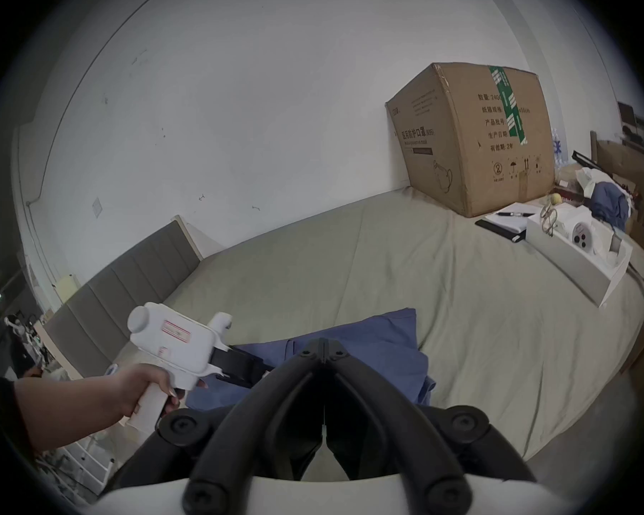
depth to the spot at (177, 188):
1126 mm
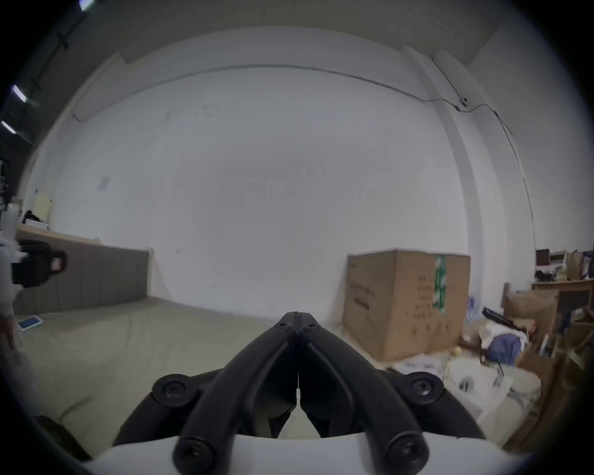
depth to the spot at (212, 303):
1120 mm
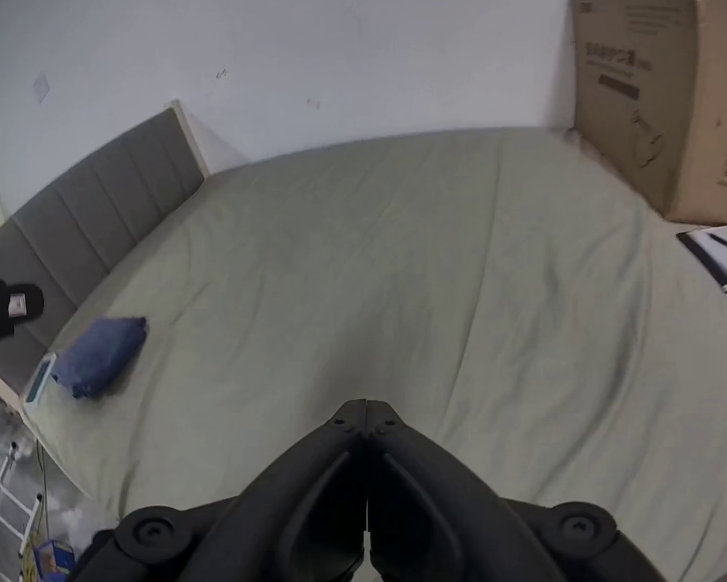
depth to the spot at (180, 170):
1048 mm
